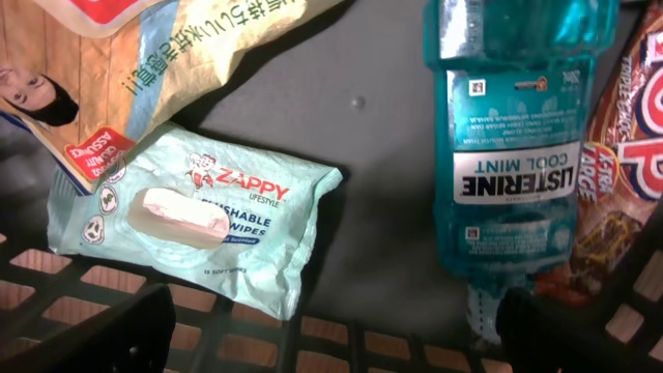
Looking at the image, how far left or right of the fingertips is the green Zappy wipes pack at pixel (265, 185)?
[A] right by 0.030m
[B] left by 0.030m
B
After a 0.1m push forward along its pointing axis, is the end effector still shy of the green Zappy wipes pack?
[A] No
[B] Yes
A
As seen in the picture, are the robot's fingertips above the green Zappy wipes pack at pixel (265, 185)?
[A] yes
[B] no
B
